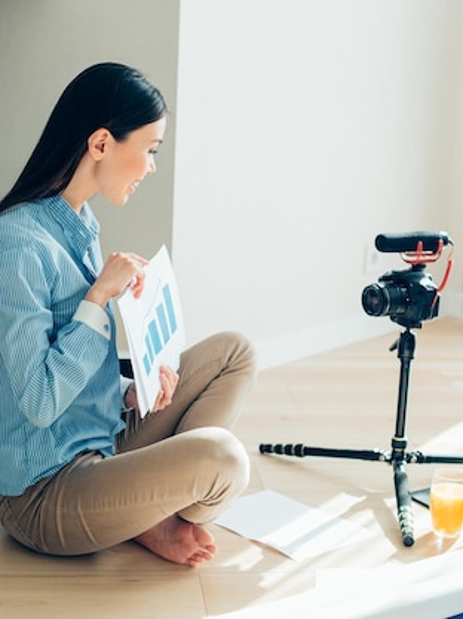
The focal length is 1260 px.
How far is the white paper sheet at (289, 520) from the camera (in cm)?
245.9
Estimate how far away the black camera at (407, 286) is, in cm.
250.8
